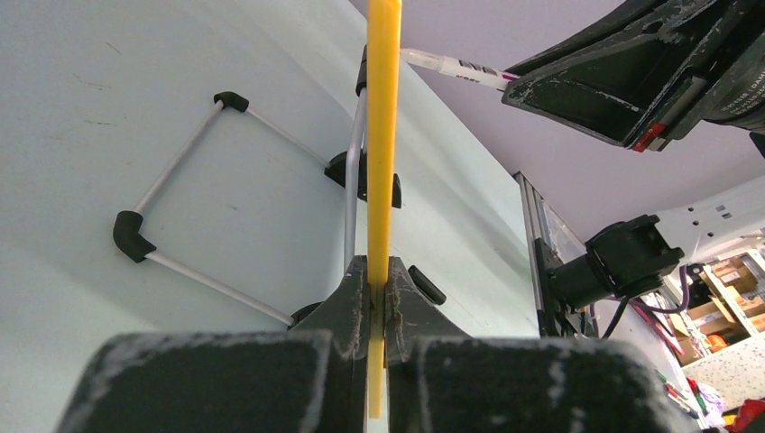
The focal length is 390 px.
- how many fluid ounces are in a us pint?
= there are 16 us fluid ounces in a us pint.
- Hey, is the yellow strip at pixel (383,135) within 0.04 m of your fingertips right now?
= No
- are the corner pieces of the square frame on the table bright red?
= no, they're black
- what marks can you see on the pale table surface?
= it has a few small dark scratches and scuffs scattered on it.
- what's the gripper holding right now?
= a long yellow strip or stick
